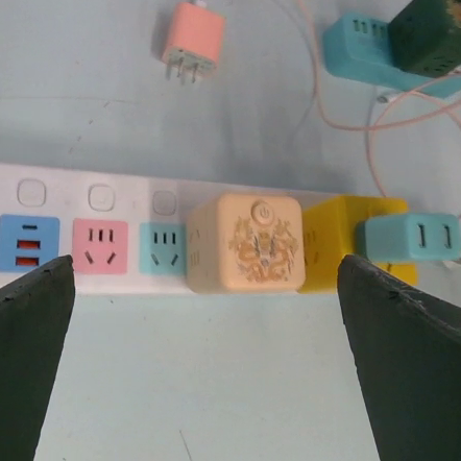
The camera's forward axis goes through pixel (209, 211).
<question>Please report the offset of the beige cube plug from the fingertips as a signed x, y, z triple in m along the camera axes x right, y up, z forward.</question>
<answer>(0.021, 0.010, 0.105)</answer>
